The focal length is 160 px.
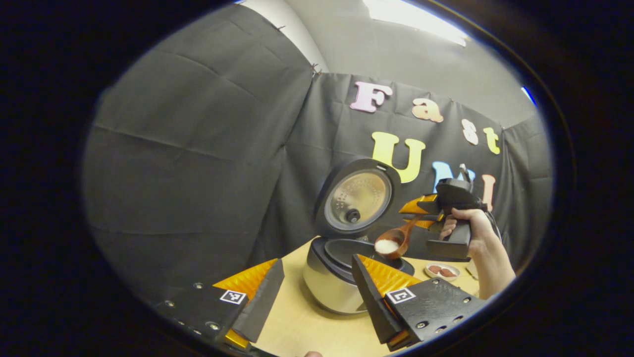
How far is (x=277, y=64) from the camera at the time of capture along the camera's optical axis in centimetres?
71.7

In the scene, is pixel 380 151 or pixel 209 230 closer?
pixel 209 230

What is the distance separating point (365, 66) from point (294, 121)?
87.56 inches

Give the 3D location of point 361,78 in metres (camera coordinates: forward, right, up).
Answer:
(1.063, 0.389, 1.038)

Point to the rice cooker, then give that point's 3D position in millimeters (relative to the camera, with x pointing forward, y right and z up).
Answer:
[342,277], at (231, 43, -193)

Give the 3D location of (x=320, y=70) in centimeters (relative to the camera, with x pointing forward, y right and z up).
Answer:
(117.9, 2.6, 123.6)

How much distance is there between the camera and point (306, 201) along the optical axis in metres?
0.942

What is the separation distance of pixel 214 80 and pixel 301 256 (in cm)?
89.9

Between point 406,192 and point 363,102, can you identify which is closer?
point 406,192

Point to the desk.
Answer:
(307, 327)

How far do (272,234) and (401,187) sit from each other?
88.0 cm

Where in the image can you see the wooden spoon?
(396, 236)

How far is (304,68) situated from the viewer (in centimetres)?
100.0

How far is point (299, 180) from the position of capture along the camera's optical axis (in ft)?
3.164

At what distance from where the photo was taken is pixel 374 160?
376mm

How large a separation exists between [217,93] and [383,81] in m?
1.274

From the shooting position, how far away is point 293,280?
37.1 cm

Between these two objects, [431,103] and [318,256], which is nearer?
[318,256]

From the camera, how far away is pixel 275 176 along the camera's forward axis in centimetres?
92.7

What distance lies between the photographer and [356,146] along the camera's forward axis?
96.5 centimetres
